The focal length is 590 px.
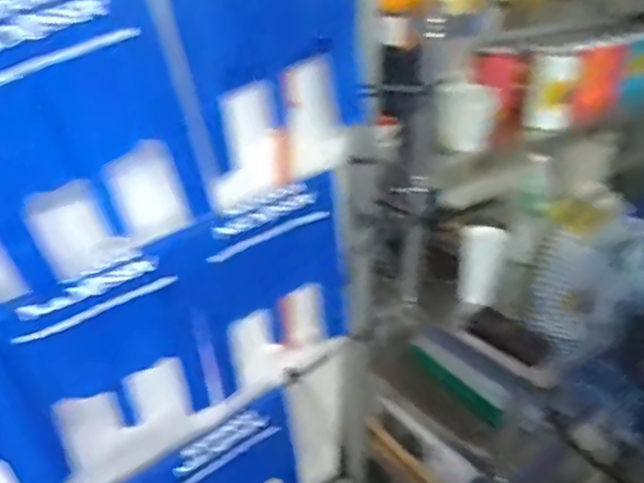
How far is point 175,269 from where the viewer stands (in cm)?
101.1

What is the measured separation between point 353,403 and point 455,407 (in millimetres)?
255

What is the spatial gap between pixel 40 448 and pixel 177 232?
0.433 m

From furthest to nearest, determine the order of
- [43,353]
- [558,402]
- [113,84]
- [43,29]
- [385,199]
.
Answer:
[385,199]
[558,402]
[43,353]
[113,84]
[43,29]

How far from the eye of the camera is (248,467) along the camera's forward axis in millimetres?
1333

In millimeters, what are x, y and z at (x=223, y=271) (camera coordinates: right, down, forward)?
(-182, 55, 1089)

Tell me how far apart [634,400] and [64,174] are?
840 mm

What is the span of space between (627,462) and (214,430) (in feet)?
2.419

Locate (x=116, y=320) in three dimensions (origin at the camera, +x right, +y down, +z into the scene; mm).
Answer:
(-345, 132, 978)

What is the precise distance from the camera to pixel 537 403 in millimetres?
1139

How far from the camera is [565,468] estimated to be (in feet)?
4.644

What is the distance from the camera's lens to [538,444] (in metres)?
1.422

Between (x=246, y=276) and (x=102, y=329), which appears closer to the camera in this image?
(x=102, y=329)

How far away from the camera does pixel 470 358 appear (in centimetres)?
120.0

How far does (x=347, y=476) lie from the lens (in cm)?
157.4

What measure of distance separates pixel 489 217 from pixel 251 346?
759mm

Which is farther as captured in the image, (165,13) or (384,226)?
(384,226)

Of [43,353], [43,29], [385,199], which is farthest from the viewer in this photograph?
[385,199]

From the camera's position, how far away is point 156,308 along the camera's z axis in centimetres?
102.8

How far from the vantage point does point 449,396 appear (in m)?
1.494

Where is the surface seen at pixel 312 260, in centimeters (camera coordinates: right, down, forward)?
(-1.9, 3.9, 122.8)

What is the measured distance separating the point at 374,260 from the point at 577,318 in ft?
1.407

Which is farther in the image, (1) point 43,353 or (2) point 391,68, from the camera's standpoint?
(2) point 391,68
